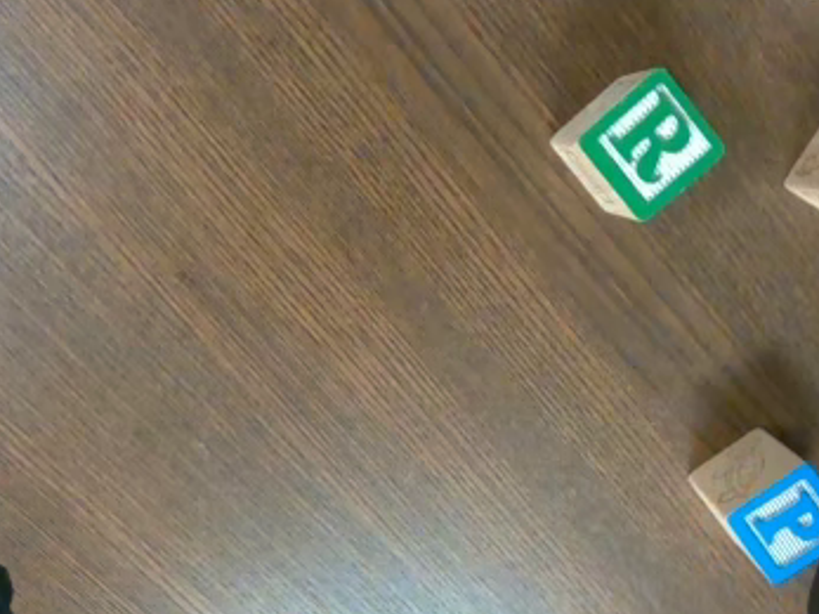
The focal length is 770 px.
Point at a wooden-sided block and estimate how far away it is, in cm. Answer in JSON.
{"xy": [768, 497], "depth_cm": 23.0}
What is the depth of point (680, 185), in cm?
20.8
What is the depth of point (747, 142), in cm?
23.5
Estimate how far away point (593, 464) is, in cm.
25.9
